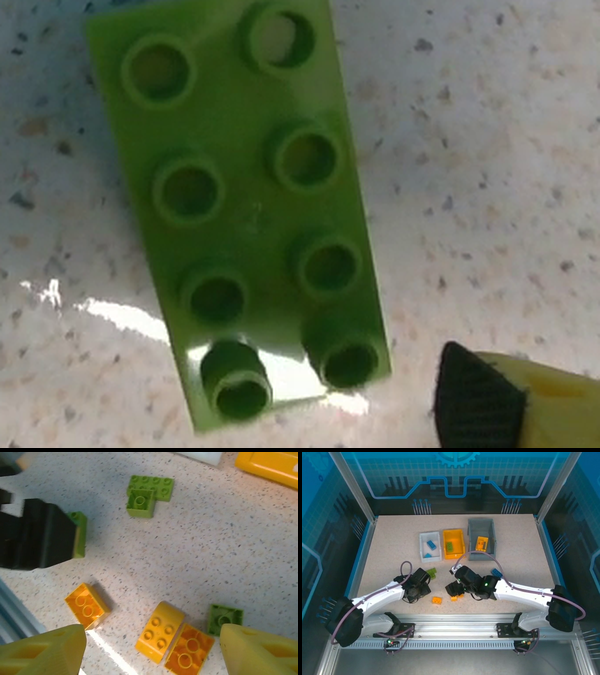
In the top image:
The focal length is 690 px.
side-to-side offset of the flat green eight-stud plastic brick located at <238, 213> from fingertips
Right: 0.3 cm.
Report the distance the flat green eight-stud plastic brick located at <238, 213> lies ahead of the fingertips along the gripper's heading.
1.2 cm.
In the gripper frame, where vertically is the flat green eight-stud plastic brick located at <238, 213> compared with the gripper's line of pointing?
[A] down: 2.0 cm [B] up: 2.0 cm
[B] up: 2.0 cm
